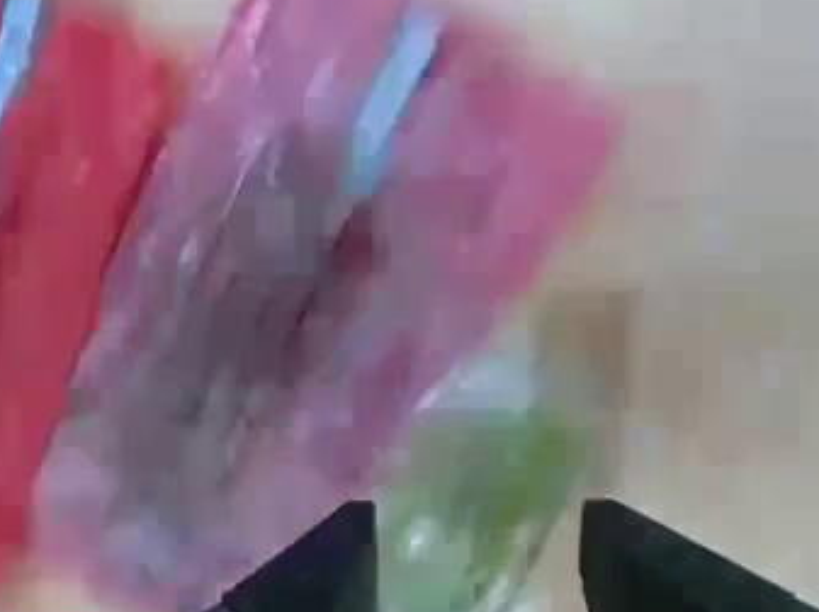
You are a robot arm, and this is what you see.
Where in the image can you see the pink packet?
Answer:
(317, 280)
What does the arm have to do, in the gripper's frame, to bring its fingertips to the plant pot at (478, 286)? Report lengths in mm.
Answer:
I can't find the plant pot in this picture.
